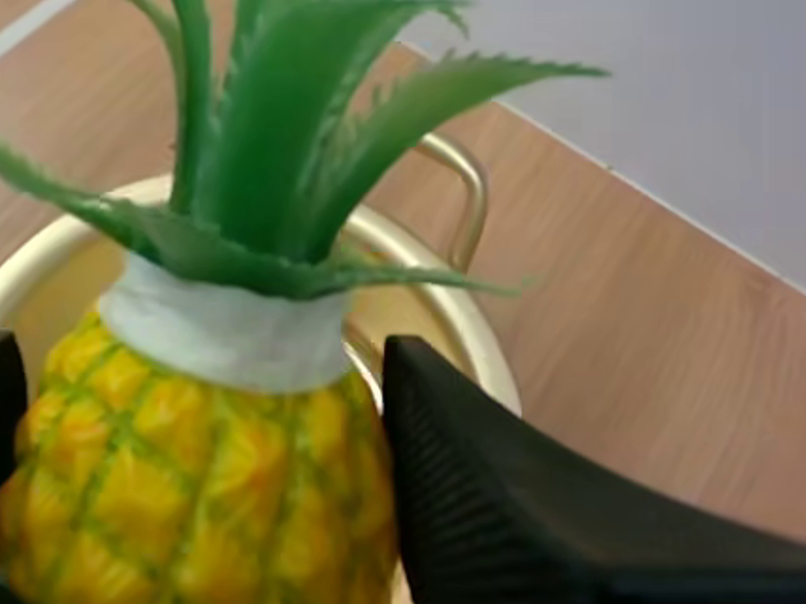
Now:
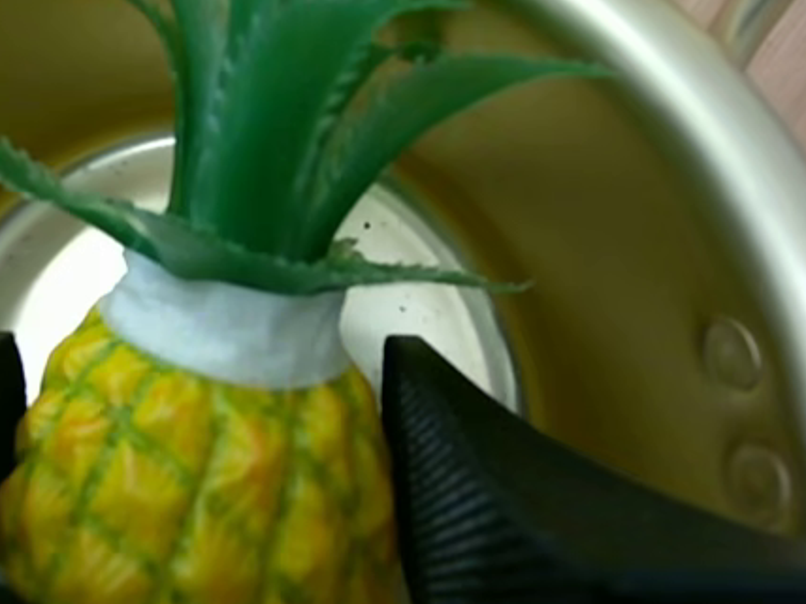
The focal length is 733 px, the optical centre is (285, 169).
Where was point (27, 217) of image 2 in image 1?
hidden
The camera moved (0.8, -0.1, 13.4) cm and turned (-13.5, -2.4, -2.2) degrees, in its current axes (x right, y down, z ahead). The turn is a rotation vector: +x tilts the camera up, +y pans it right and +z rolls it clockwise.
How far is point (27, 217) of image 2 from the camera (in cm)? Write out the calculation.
Same point in image 1: hidden, so can't triangulate
Depth by eye ≈ 15.8 cm
